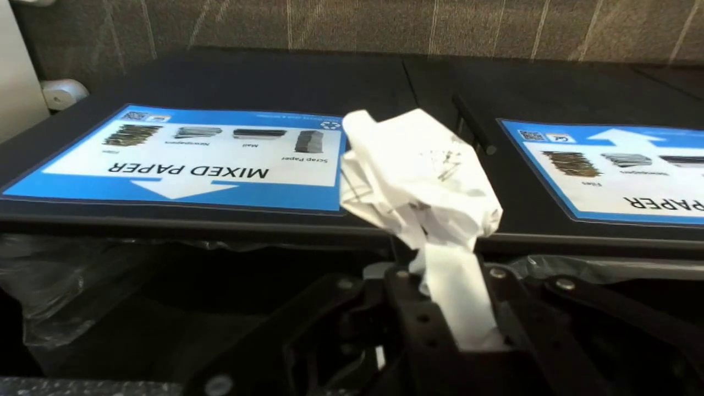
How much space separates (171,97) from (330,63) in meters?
0.307

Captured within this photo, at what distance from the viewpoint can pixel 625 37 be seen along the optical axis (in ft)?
2.714

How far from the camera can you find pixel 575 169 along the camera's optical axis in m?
0.412

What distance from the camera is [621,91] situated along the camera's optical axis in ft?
2.174

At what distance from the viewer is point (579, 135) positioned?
19.27 inches

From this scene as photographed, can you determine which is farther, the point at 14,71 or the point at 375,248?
the point at 14,71

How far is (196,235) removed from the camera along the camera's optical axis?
31.8 centimetres

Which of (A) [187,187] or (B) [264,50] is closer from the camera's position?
(A) [187,187]

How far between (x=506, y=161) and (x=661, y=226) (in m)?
0.143

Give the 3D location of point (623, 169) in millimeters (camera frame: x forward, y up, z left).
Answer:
(417, 32, -279)

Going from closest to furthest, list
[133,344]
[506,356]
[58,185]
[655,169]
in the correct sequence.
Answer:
[506,356]
[58,185]
[655,169]
[133,344]

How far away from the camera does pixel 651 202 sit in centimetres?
36.4

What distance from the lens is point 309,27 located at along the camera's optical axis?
2.780 ft

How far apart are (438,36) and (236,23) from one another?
42.4 cm

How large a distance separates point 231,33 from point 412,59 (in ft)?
1.270

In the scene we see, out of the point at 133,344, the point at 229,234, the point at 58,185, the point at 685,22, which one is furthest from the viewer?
the point at 685,22

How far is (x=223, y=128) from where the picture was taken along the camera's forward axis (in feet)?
1.507

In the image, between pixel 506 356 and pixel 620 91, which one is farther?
pixel 620 91

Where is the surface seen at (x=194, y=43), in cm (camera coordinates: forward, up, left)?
(87.7, 34.2, 34.5)

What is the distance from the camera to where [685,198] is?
37.1 centimetres

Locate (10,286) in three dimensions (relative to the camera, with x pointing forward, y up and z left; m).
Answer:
(0.375, -0.080, 0.318)

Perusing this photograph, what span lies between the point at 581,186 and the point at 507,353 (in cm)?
34.9

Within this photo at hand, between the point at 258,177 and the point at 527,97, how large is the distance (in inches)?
17.62
